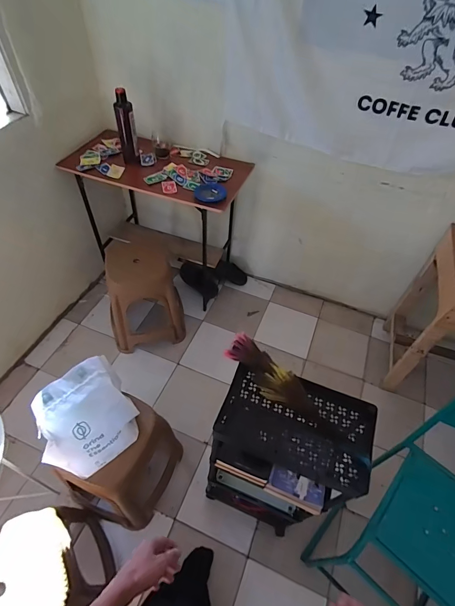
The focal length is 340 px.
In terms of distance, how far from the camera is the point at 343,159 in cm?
140.5

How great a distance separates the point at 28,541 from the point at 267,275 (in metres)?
1.59

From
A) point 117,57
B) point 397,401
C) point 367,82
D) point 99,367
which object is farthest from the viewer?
point 397,401

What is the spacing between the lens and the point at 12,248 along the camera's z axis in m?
1.52

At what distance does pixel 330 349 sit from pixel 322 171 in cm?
89.3

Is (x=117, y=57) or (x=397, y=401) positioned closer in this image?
(x=117, y=57)

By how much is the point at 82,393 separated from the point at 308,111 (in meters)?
1.29

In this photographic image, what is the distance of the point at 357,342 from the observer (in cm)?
180.4

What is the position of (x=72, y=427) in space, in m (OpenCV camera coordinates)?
(-0.391, 0.315, 0.846)

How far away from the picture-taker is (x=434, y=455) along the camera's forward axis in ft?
4.70

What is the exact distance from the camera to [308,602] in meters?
1.12

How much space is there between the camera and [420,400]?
1.59 metres

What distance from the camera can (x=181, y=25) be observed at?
125.3cm

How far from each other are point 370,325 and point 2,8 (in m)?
2.03

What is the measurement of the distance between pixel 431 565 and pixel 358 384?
0.83 meters

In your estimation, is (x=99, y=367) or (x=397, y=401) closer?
(x=99, y=367)

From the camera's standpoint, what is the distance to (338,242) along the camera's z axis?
1.75 meters

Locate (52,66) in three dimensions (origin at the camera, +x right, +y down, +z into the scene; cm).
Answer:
(-66.1, -89.3, 126.8)

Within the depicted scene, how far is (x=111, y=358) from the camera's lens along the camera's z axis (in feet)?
6.03

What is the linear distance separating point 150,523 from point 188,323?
93.3 cm

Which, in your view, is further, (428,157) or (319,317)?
(319,317)

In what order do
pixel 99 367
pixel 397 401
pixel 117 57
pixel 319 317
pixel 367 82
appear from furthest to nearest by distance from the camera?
pixel 319 317 → pixel 397 401 → pixel 117 57 → pixel 367 82 → pixel 99 367

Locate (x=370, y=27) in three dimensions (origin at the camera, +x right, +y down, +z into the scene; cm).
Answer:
(45.9, -88.8, 108.0)
